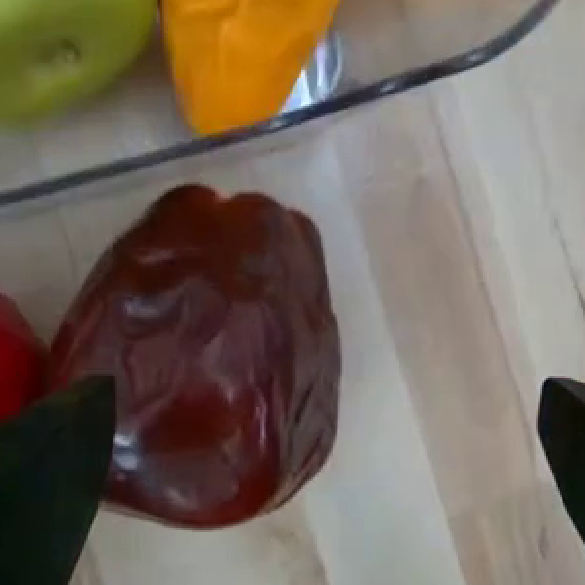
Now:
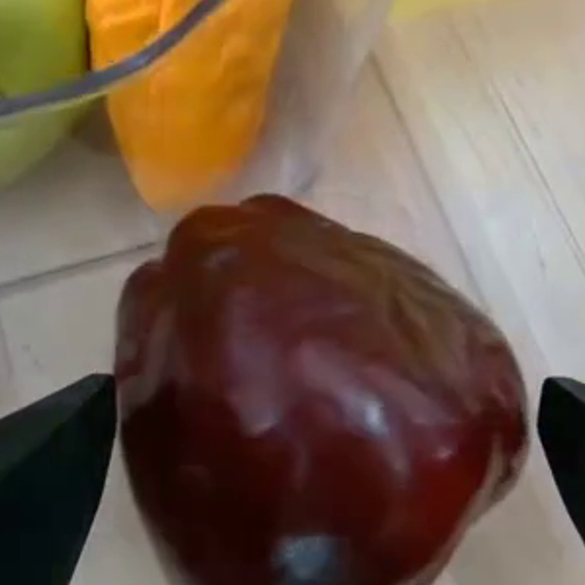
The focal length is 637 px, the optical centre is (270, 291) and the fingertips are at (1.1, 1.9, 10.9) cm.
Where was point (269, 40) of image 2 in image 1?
[325, 16]
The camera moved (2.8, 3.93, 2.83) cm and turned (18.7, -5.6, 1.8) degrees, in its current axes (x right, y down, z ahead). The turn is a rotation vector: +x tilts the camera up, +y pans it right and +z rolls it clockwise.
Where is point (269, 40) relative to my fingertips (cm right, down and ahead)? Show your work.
Same point in image 1: (325, 16)
Lens distortion: small
Without the rotation = (325, 16) rotated by (-18.7, 5.6, -1.8) degrees = (377, 235)
Shift in y = 235 - 40 = 195 px
Pixels from centre = 235 - 291 = -56 px
Depth = (focal length * move down - pixels from centre * move ahead) / shift = (637 * 3.93 - (-56) * 2.83) / 195 = (2503.41 - (-158.48)) / 195 = 2661.89 / 195 = 13.7 cm
Right of the camera = (x - centre x) * depth / focal length = (269 - 270) * 13.7 / 637 = 0.0 cm
Down from the camera = (y - centre y) * depth / focal length = (40 - 291) * 13.7 / 637 = -5.4 cm
Offset = (right, down, depth) - fingertips = (0.0, -5.4, 13.7) - (1.1, 1.9, 10.9) = (-1.1, -7.3, 2.8) cm
Between the fingers? no
